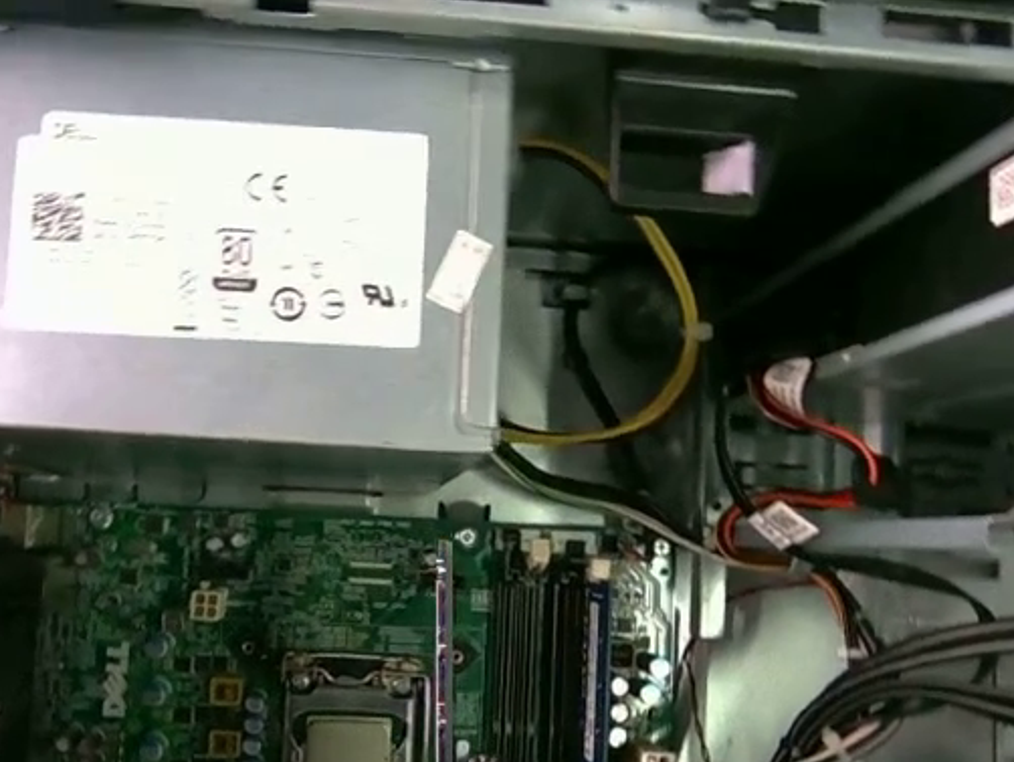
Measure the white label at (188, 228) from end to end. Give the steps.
Real size ≈ 7.8 cm
Endpoints: (14, 219), (423, 241)
Size in pixels = sqrt((423 - 14)^2 + (241 - 219)^2) = 410 px
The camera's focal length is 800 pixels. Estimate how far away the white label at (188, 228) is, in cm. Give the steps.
Distance = focal length * real size / size in pixels = 800 * 7.8 / 410 = 15.2 cm
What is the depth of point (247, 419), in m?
0.151
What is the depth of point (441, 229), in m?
0.155
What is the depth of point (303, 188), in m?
0.154
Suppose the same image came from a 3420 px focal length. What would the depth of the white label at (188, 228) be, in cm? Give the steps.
Distance = focal length * real size / size in pixels = 3420 * 7.8 / 410 = 65.1 cm
